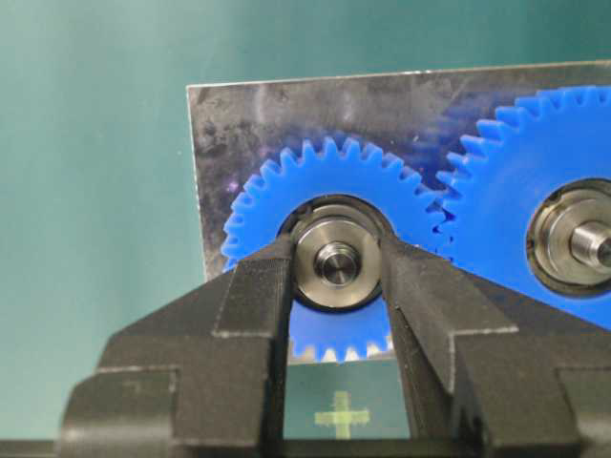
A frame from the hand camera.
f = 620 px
Point x=140, y=414 — depth? Report lengths in meters. Format: JSON
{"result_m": 0.074}
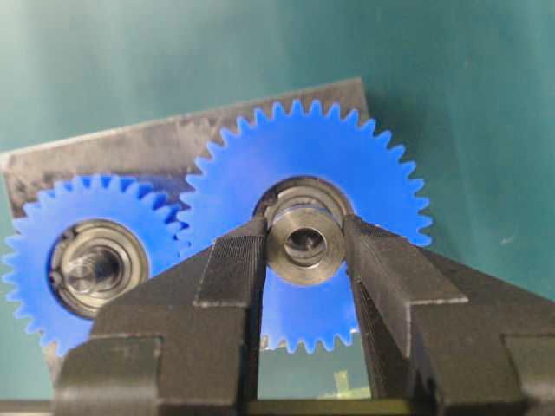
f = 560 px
Point x=479, y=146 — depth? Report lengths in meters. Format: JSON
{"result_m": 0.242}
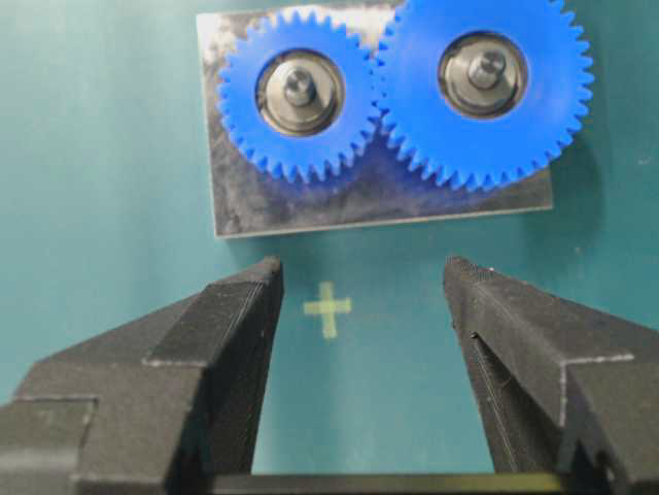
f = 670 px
Point x=464, y=96 — depth? Report lengths in meters. Format: JSON
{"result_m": 0.250}
